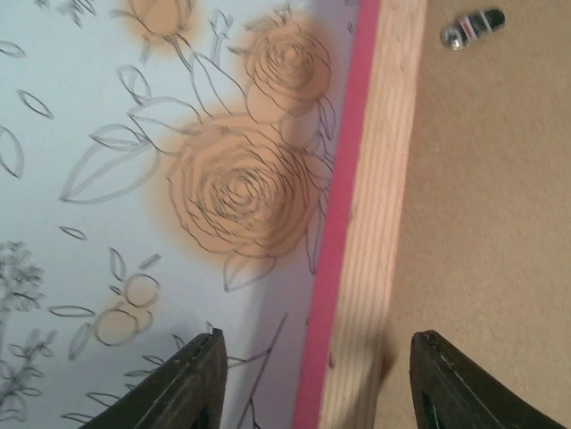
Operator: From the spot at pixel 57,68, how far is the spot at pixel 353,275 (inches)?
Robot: Approximately 3.6 in.
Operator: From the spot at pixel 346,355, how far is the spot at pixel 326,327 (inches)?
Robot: Approximately 0.3 in.
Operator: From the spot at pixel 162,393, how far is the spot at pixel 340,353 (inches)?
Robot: Approximately 1.7 in.
